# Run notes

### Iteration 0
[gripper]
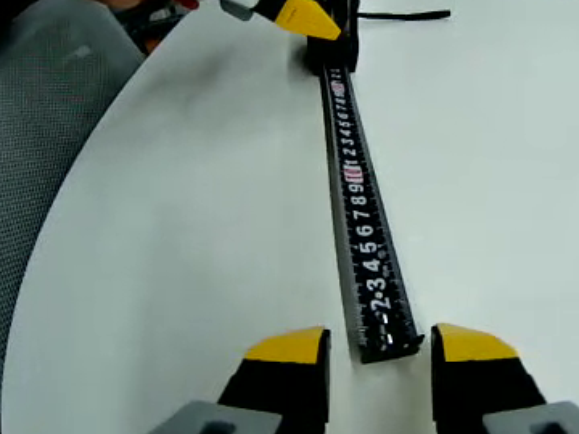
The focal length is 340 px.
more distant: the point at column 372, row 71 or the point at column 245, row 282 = the point at column 372, row 71

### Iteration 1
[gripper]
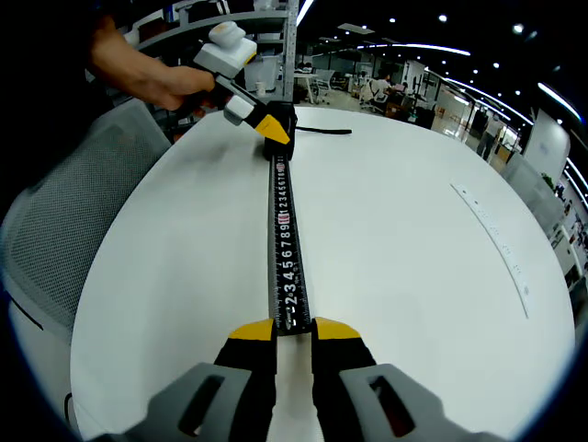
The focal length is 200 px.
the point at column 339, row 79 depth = 445.3 centimetres
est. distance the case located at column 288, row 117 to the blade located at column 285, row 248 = 19.0 centimetres
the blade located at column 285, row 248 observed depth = 16.0 centimetres

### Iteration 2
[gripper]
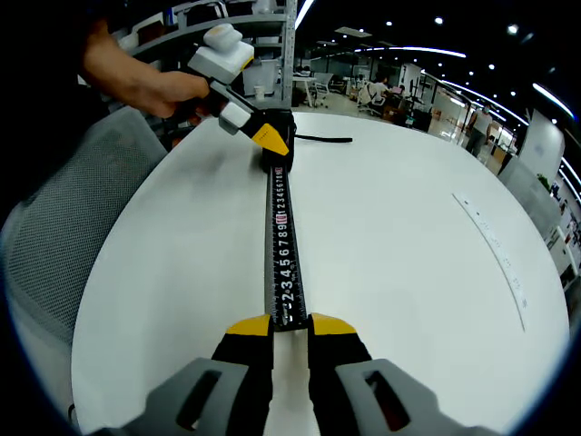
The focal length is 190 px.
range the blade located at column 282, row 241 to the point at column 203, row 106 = 20.1 centimetres
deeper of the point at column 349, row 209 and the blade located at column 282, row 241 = the point at column 349, row 209
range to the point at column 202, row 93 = 17.0 centimetres

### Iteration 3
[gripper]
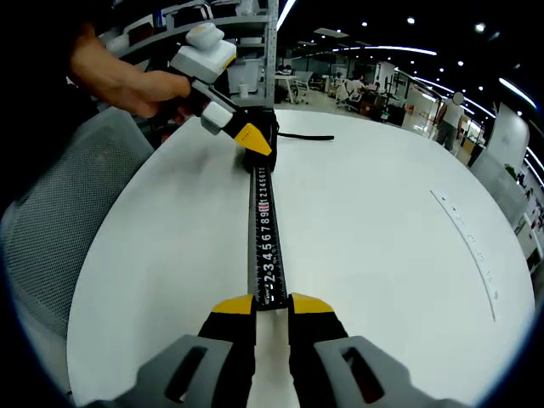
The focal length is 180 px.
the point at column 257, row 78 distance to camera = 99.5 centimetres
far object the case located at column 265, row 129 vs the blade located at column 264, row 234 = the case
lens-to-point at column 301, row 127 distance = 41.1 centimetres
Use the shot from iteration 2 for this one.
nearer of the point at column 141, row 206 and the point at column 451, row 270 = the point at column 451, row 270
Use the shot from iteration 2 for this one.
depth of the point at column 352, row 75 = 422.1 centimetres
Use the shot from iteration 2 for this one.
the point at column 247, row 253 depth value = 17.3 centimetres
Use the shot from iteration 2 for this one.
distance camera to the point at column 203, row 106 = 19.5 centimetres
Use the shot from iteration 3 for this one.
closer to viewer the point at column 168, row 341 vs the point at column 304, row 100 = the point at column 168, row 341
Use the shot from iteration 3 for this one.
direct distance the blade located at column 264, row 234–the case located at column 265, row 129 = 14.1 centimetres
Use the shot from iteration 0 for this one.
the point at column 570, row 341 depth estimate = 11.0 centimetres
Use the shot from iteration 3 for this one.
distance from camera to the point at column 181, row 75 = 15.3 centimetres
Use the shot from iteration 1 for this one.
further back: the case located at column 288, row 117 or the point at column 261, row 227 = the case located at column 288, row 117
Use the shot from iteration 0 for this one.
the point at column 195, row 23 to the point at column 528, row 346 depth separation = 33.6 centimetres
